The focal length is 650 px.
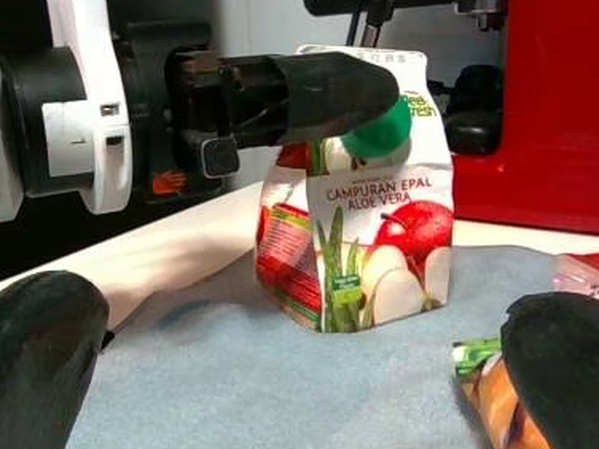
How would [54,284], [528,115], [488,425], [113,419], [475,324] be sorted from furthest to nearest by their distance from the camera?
[528,115] → [475,324] → [113,419] → [488,425] → [54,284]

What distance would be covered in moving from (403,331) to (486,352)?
0.232 ft

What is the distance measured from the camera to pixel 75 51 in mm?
193

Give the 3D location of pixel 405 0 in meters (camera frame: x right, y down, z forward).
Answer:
(0.080, -0.171, 0.505)

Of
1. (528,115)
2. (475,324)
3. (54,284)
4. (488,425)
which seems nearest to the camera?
(54,284)

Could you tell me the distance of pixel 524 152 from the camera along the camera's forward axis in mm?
401

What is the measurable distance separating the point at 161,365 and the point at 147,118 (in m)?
0.101

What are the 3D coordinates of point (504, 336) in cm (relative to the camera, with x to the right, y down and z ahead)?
(3.3, 1.8, 10.5)

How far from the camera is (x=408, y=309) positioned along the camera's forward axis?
28.4cm

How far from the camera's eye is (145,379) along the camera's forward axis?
23.7 cm

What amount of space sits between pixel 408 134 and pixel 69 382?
0.217 meters

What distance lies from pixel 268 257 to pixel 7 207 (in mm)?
135

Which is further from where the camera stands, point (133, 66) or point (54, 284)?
point (133, 66)

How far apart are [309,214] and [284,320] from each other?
49mm

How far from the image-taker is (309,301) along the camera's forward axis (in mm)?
278

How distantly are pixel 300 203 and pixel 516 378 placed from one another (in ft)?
0.600

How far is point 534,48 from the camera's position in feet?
1.264

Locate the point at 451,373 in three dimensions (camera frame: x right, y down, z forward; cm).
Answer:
(5.4, 5.4, 23.4)

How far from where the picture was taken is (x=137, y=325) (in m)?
0.282

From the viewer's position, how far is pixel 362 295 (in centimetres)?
27.5

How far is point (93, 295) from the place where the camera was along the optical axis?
0.096 metres

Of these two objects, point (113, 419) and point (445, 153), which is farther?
point (445, 153)

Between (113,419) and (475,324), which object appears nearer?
(113,419)
